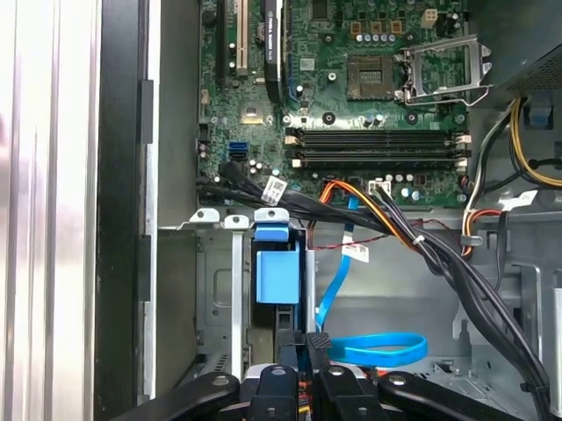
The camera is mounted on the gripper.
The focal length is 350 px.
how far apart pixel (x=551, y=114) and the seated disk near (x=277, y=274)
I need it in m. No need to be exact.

It's about 0.32 metres.

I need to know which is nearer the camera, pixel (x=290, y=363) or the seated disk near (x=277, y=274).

Pixel (x=290, y=363) is in front.

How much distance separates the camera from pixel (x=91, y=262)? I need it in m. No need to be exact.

Roughly 0.34 metres.

